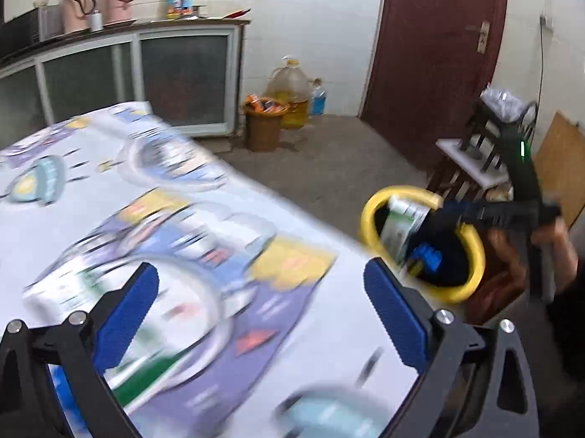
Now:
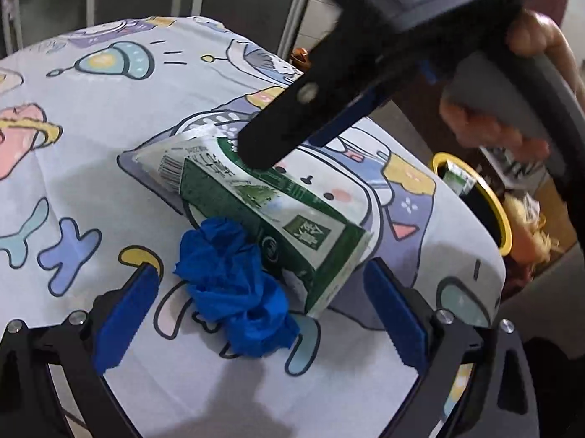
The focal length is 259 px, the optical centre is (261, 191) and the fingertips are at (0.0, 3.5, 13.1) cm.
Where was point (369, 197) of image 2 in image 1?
[215, 310]
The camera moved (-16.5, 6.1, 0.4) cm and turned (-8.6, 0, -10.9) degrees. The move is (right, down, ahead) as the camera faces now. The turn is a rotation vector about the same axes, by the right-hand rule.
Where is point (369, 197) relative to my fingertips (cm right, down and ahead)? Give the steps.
Same point in image 1: (215, 310)
Lens distortion: too large to triangulate
Depth ≈ 23.7 cm
Right of the camera ≈ 10.6 cm
Down from the camera ≈ 0.6 cm
From the fingertips = (right, down, depth) − fingertips = (10.6, 0.6, 23.7) − (0.0, 3.5, 13.1) = (10.6, -2.9, 10.6) cm
If I closed now, would that point be between the fingertips? no
